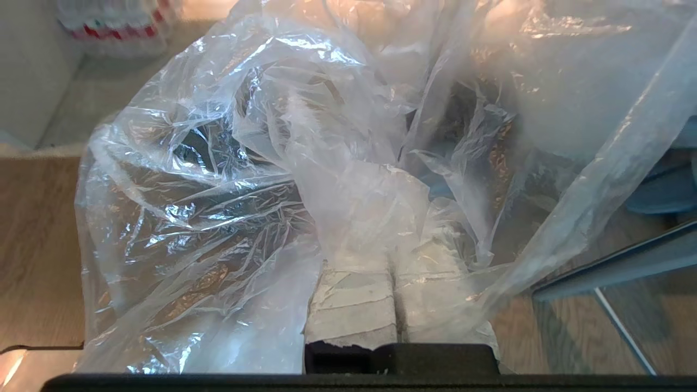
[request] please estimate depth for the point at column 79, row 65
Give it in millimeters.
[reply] It's about 1021 mm away.
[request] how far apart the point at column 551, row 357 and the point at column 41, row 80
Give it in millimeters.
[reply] ~1334 mm
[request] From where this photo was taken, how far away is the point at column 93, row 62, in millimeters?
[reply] Around 1042 mm.
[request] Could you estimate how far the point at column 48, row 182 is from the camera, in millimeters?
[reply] Somewhere near 837 mm.
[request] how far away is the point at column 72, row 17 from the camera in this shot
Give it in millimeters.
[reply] 942 mm from the camera.
